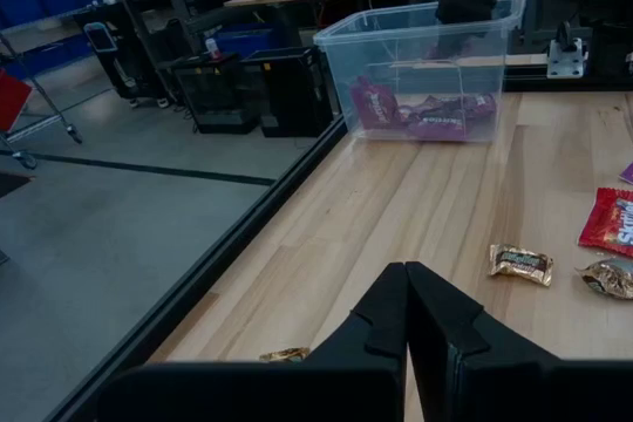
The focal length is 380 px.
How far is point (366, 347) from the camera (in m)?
0.061
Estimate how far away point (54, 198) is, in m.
2.576
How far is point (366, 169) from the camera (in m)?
0.505
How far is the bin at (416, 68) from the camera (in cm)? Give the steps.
Physical span ≈ 21.5 cm
Edges: (332, 70), (503, 70)
Span in the image = 503 − 332 = 171 px
Depth = focal length × physical span ÷ span in the image = 380 × 21.5 ÷ 171 = 47.8 cm
